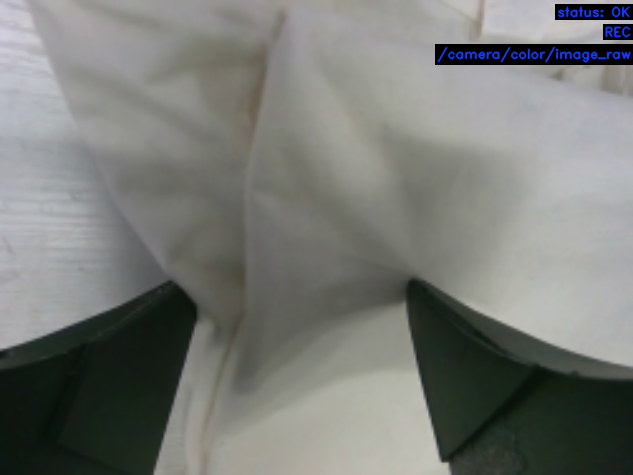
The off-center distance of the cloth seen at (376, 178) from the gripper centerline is 26 mm to the right.
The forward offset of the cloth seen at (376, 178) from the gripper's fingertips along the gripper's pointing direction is 21 mm.
